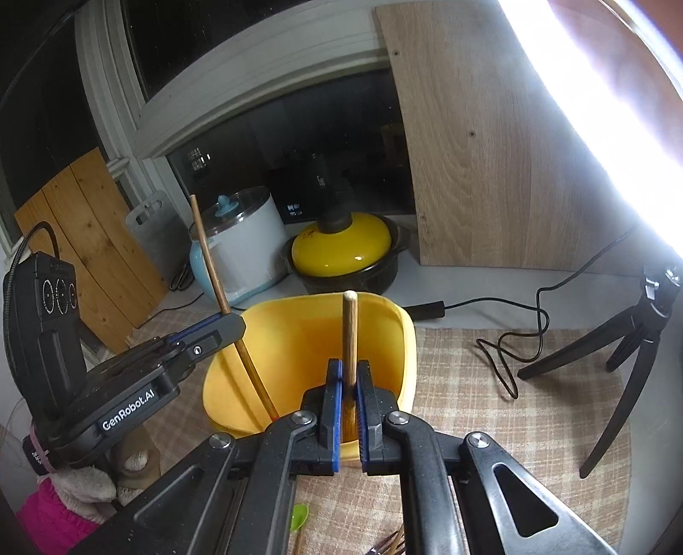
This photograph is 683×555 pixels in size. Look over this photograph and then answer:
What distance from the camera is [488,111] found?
0.760 ft

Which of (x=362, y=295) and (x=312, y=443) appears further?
(x=362, y=295)

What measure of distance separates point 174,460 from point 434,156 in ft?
1.796

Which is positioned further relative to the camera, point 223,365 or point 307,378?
point 307,378

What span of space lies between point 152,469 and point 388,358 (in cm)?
38.2

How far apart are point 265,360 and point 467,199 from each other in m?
0.324

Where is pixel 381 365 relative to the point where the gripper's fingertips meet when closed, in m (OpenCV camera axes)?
(0.028, 0.016, 0.066)

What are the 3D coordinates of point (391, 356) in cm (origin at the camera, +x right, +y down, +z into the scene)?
(3.4, 4.2, 18.1)

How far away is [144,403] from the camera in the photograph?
0.301 ft

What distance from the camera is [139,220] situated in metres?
0.492

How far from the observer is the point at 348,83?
13.01 inches

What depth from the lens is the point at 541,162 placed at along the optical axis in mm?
243

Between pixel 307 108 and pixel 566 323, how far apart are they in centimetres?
54.0

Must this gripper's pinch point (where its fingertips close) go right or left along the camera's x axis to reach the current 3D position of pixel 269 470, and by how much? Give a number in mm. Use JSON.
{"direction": "left", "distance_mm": 20}

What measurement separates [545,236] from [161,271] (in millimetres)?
830

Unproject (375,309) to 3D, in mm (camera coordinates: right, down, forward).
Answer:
(23, 9, 190)

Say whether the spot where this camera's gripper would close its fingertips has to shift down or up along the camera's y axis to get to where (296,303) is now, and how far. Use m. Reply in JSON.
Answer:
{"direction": "up", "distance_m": 0.031}

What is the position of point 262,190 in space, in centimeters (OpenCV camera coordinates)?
(-14.8, -19.5, 43.6)

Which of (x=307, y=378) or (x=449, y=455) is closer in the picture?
(x=449, y=455)

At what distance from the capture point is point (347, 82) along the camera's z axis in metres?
0.329

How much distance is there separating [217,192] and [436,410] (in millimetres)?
662

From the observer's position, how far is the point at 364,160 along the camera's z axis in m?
0.437

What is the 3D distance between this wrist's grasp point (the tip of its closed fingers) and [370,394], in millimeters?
35

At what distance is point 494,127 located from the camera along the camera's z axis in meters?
0.242

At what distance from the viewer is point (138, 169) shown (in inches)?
18.54

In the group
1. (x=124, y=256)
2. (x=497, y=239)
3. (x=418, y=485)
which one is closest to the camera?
(x=418, y=485)

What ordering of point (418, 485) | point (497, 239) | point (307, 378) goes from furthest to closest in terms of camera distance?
point (497, 239), point (307, 378), point (418, 485)
